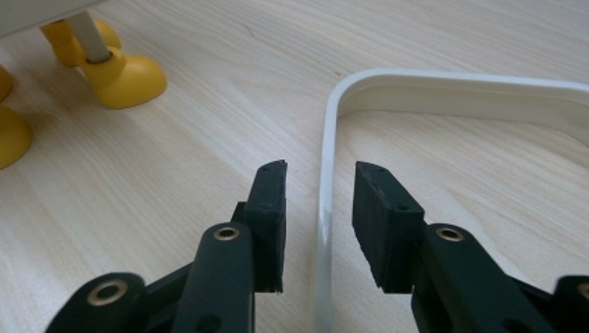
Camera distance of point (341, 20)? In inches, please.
10.6 inches
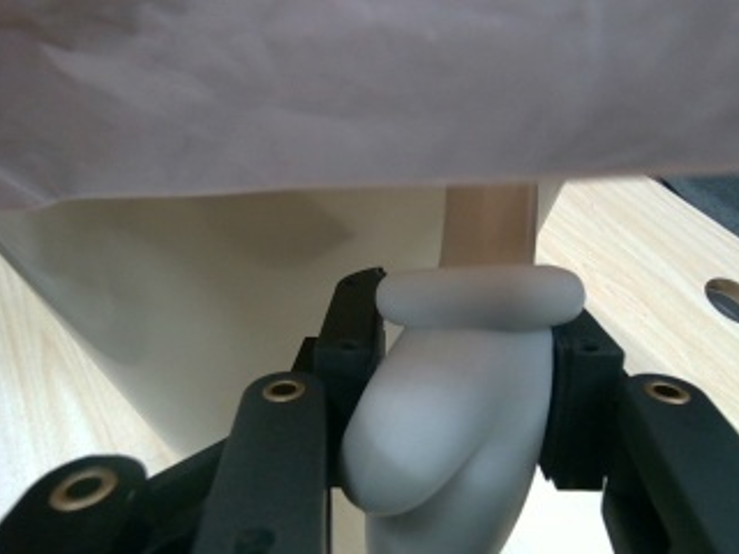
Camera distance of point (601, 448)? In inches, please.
3.1 inches
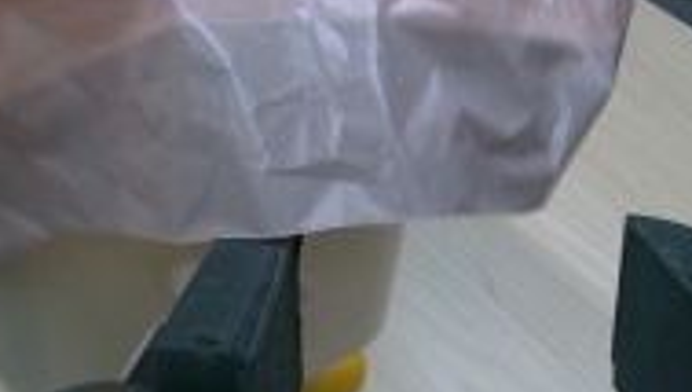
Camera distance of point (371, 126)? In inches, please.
4.4 inches
